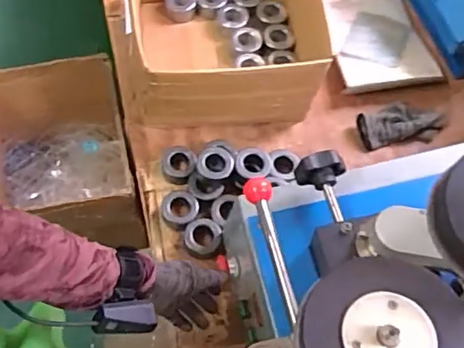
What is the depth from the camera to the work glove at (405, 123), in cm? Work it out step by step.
Edges: (357, 131), (443, 117)
Physical span parallel to the image plane ≈ 15.8 cm
Apparent span = sqrt((443 - 357)^2 + (131 - 117)^2) = 87 px
Focal length ≈ 540 px
Depth = focal length * physical span / apparent span = 540 * 15.8 / 87 = 98.1 cm
